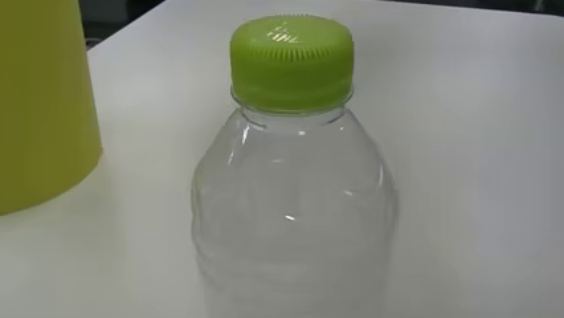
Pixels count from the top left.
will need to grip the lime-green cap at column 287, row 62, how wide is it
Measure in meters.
0.030 m

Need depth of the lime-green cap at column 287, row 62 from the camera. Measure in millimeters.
120 mm

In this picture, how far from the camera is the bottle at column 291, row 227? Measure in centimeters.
14.1 cm

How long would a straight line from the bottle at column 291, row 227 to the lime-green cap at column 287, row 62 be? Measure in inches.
1.7 in

